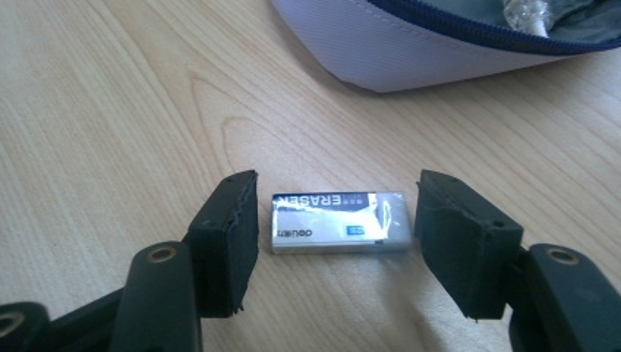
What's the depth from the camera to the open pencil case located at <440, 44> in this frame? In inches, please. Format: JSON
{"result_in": 4.2}
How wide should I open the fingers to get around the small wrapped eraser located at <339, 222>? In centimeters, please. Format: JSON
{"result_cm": 1.8}
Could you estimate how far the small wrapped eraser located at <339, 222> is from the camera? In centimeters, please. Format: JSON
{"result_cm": 9.8}
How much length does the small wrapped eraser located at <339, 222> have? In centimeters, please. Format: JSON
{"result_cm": 4.2}
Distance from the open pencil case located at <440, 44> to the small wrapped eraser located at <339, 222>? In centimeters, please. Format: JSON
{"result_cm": 6.9}
